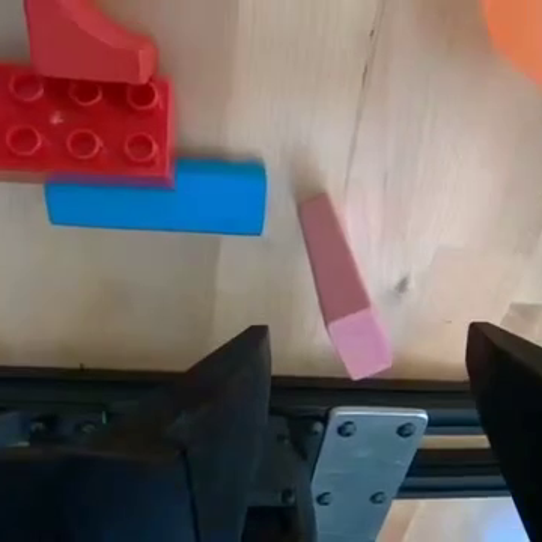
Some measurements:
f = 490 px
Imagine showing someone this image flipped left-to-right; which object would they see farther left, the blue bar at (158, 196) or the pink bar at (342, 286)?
the pink bar
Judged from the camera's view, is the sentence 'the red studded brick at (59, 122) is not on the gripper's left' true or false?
false
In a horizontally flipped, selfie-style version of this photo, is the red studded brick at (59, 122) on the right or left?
right
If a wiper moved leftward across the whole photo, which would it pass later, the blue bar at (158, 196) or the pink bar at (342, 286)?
the blue bar
